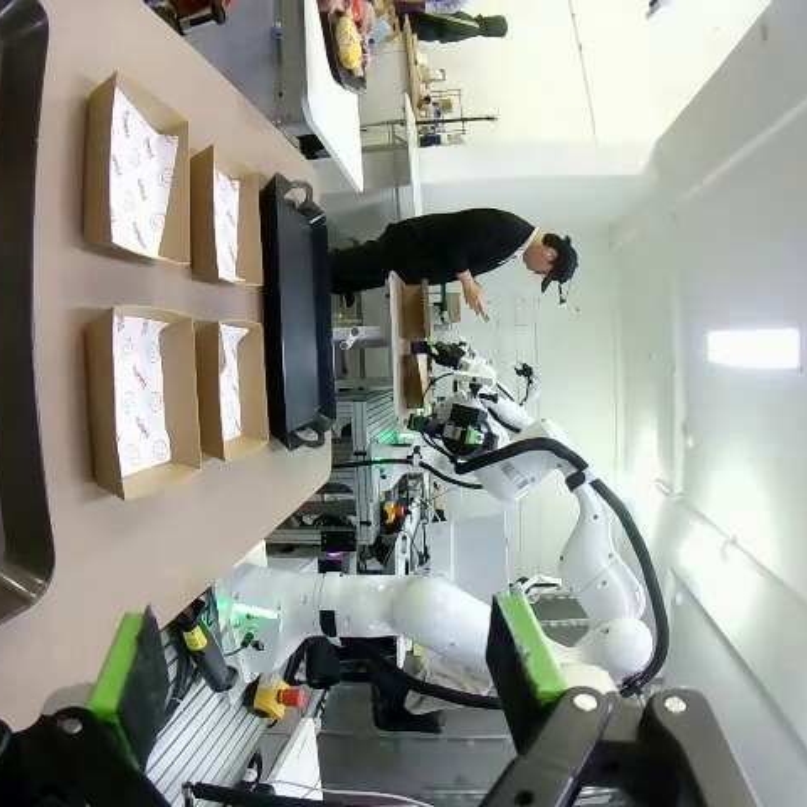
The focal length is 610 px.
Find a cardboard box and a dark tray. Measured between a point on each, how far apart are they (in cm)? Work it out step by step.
Cardboard box: at (209, 160), depth ≈ 57.6 cm
Dark tray: at (303, 404), depth ≈ 95.8 cm
Offset across the image ≈ 25.6 cm
Depth offset = 95.8 − 57.6 = 38.2 cm
Straight-line distance = √(offset across the image² + depth offset²) = √(25.6² + 38.2²) = 46.0 cm
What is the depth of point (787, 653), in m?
2.081
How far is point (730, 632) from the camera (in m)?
2.660
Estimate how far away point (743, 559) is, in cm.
262.7
